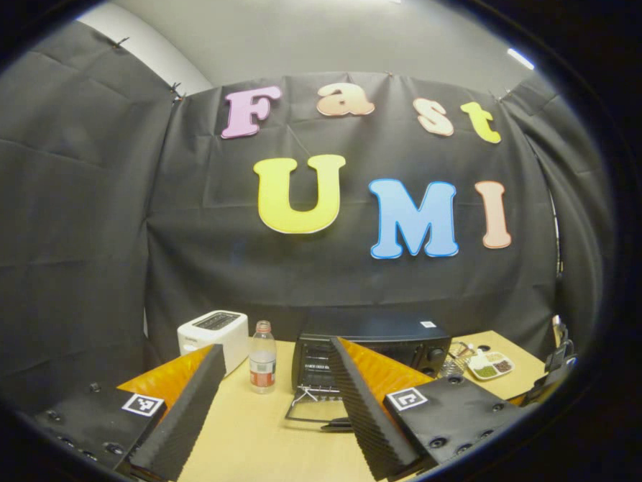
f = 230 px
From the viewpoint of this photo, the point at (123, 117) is 62.7 centimeters away.
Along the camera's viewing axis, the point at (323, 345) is 45.7 centimeters out.
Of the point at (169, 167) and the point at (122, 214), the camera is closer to the point at (122, 214).
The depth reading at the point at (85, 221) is 47.8 centimeters.
